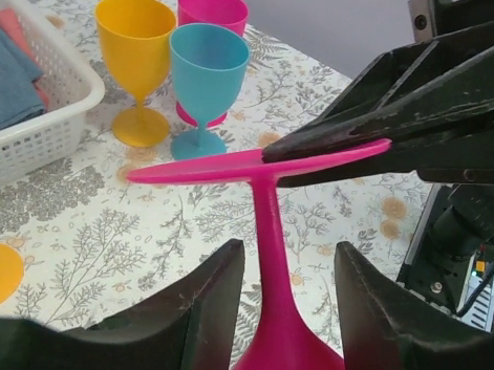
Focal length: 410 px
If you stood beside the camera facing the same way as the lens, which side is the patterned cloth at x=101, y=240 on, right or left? left
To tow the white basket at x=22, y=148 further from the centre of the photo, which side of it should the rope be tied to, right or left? left
